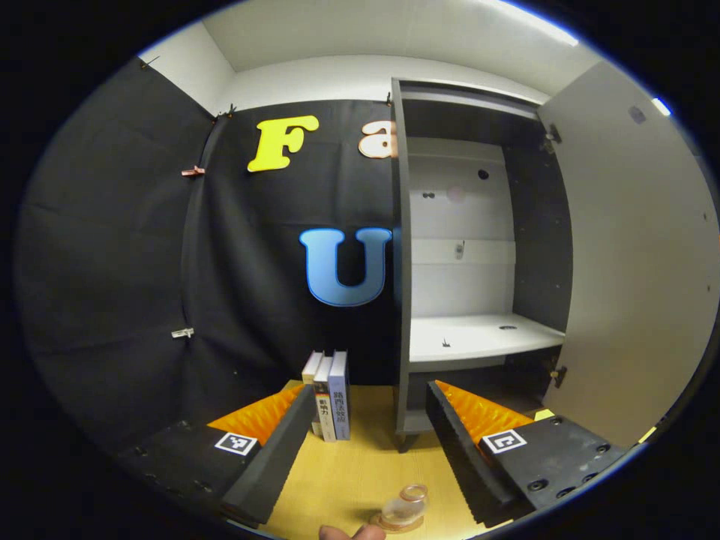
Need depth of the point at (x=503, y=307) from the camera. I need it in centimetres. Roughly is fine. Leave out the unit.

62

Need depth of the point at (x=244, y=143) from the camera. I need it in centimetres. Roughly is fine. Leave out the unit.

81

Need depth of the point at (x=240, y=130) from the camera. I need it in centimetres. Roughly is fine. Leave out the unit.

81

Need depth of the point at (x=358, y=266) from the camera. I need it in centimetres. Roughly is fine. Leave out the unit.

82

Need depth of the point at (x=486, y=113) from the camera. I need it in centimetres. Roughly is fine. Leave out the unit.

40

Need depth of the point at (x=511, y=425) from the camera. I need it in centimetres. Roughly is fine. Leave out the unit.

7

